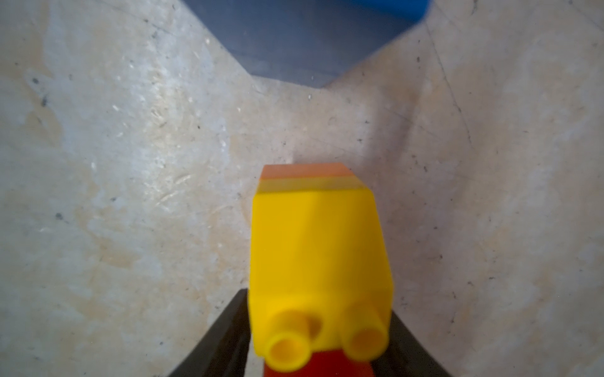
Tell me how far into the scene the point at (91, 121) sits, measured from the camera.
9.3 centimetres
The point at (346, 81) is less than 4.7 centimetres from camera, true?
No
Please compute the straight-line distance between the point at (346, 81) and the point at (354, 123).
1.9 centimetres
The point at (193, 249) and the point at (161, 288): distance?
3.1 centimetres
